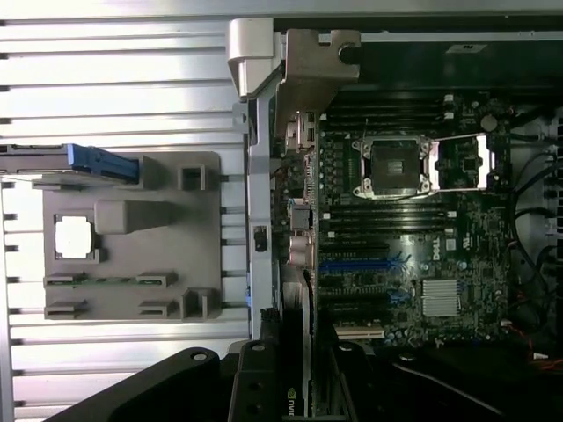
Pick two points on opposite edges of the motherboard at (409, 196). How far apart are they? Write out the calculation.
Actual size ≈ 29.8 cm
Edges: (409, 98), (409, 345)
Size in the image = 345 - 98 = 247 px
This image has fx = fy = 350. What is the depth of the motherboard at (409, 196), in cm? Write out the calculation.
Distance = focal length * actual size / size in the image = 350 * 29.8 / 247 = 42.2 cm
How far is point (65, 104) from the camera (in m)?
0.432
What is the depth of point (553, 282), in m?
0.395
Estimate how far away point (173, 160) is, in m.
0.430
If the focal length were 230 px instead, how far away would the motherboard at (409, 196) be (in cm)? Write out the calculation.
Distance = focal length * actual size / size in the image = 230 * 29.8 / 247 = 27.7 cm
